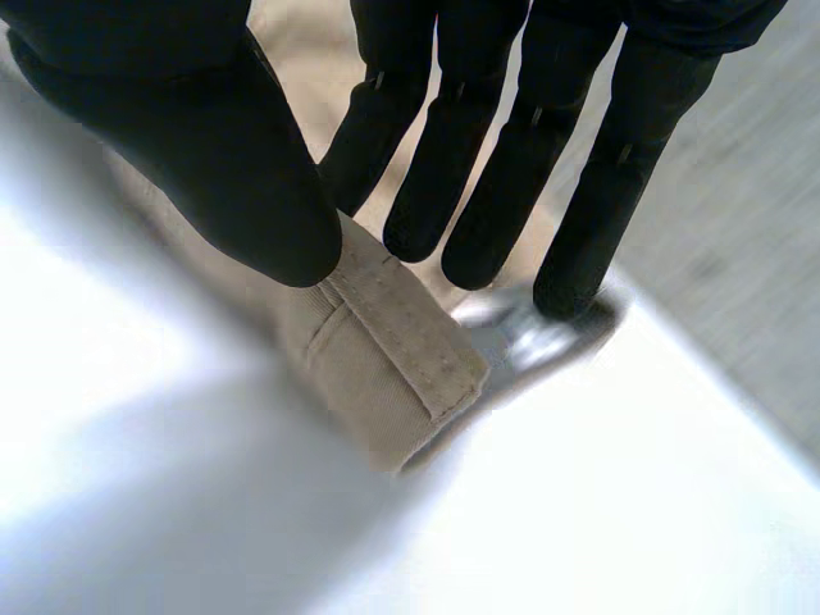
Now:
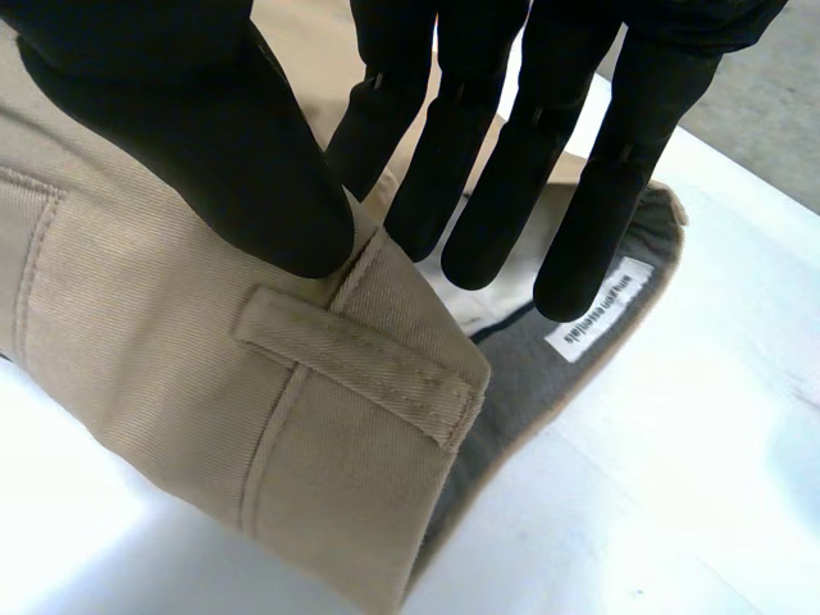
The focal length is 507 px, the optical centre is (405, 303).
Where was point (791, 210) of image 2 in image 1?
[771, 445]
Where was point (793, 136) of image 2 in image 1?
[780, 364]
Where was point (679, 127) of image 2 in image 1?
[664, 322]
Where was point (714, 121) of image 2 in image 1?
[701, 325]
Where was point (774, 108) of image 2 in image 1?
[764, 330]
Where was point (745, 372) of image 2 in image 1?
out of view
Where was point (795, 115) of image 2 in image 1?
[784, 344]
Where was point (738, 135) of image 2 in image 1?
[724, 347]
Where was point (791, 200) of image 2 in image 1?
[770, 432]
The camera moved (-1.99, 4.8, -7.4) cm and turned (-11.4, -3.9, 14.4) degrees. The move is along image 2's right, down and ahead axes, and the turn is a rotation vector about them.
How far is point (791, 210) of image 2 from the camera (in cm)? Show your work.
Match in image 1: (771, 445)
Lens distortion: small
Without the rotation = (771, 445) rotated by (11.4, 3.9, -14.4) degrees = (831, 244)
Shift in x = 831 - 791 = 40 px
Pixels from centre = 831 - 405 = 426 px
Depth = (focal length · move right - pixels from centre · move ahead) / shift = (507 · (-1.99) - 426 · (-7.4)) / 40 = (-1008.93 - (-3152.4)) / 40 = 2143.47 / 40 = 53.6 cm
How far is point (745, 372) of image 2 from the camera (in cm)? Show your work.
Match in image 1: out of view, so can't triangulate
Depth by eye ≈ 29.0 cm
